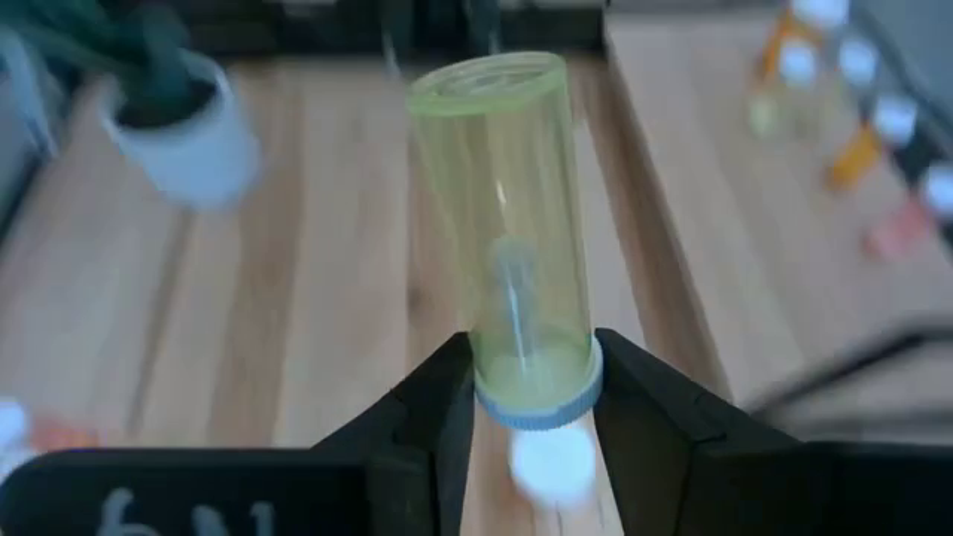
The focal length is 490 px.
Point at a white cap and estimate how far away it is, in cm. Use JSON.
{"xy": [551, 453], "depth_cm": 25.3}
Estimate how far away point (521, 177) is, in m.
0.076
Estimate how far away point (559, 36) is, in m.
0.514
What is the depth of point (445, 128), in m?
0.074
